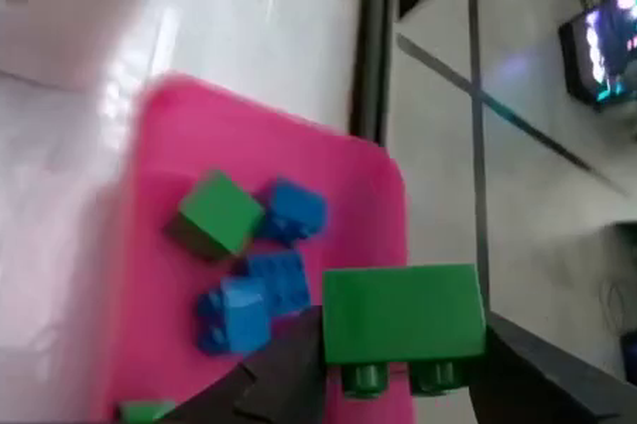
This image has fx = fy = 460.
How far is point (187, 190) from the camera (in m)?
0.231
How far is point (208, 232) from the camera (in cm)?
20.2
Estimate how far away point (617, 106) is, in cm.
280.3
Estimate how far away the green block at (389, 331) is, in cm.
9.0
